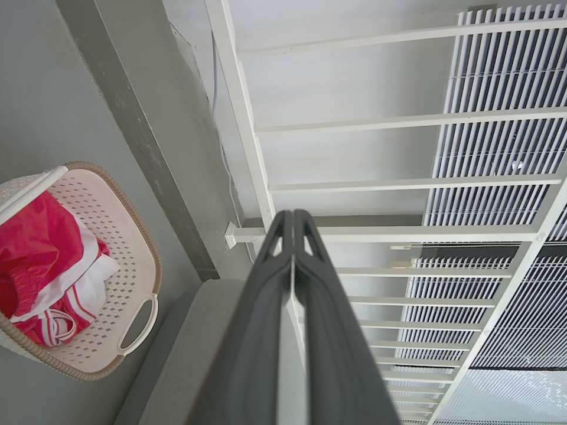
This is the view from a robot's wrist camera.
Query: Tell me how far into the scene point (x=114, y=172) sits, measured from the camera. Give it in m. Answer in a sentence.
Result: The range from the camera to point (x=114, y=172) is 0.608 m.
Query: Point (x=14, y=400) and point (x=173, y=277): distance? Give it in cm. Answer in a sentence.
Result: The actual distance between point (x=14, y=400) and point (x=173, y=277) is close to 43.6 cm.
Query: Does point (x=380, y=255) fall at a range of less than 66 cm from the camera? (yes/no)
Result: No.
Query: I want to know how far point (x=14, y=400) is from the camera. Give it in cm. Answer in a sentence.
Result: Point (x=14, y=400) lies at roughly 40.1 cm from the camera.
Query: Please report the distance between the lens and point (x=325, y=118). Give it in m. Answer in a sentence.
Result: Point (x=325, y=118) is at a depth of 0.957 m.
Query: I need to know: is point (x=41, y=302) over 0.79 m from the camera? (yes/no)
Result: No.
